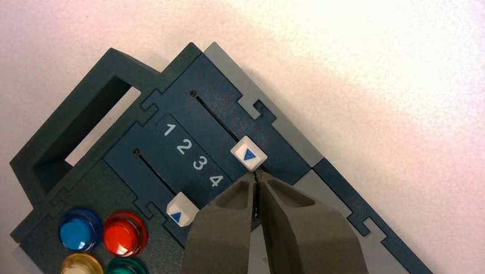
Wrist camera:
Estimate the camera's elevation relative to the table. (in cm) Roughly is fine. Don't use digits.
twenty-four centimetres
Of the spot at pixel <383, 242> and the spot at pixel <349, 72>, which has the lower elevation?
the spot at pixel <349, 72>
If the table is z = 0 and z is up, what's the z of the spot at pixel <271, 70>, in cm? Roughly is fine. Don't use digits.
zero centimetres
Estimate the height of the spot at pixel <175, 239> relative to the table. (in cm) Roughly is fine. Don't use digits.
eight centimetres
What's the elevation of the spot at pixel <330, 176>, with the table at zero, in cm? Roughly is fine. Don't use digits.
nine centimetres
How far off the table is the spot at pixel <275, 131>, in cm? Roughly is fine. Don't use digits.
nine centimetres
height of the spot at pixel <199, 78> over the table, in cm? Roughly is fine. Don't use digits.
nine centimetres
